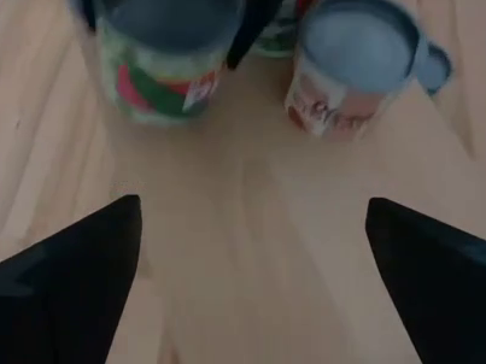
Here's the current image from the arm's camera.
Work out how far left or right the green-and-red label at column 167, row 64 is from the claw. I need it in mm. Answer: left by 34 mm
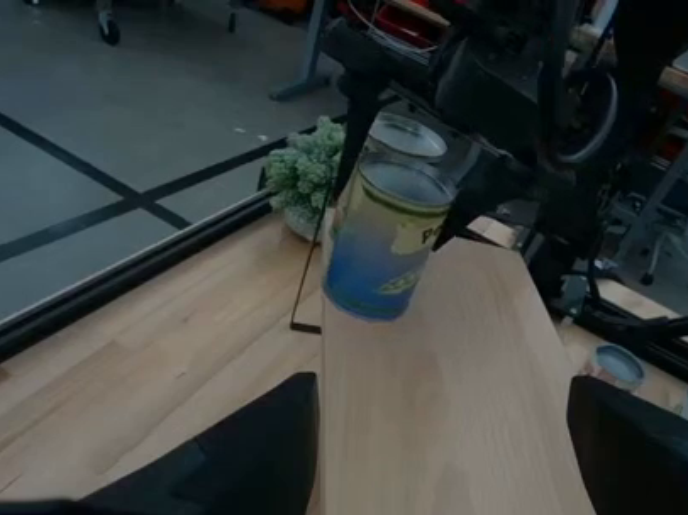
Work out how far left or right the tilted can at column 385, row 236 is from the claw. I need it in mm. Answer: left by 24 mm
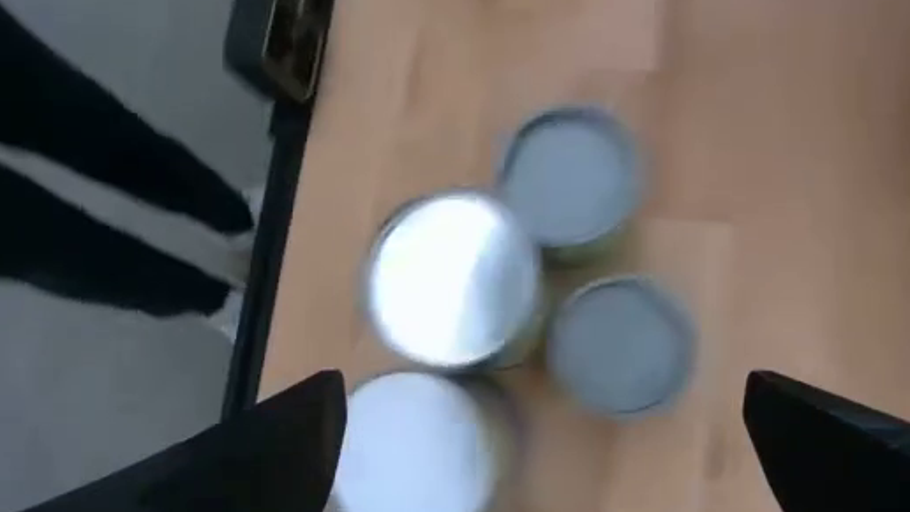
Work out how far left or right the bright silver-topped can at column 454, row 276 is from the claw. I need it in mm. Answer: left by 28 mm
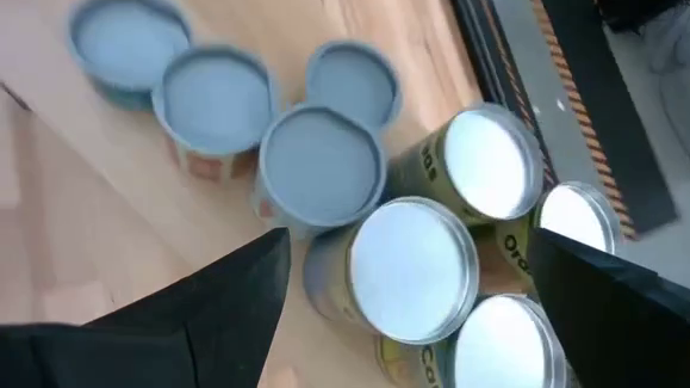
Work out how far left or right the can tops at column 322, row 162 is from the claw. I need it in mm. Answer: left by 40 mm
